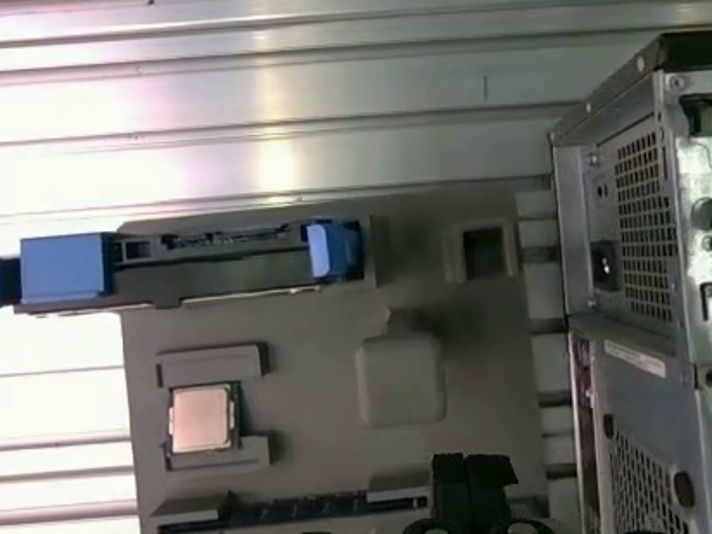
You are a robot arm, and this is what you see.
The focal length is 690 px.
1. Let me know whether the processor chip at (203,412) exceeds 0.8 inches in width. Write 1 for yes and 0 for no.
1
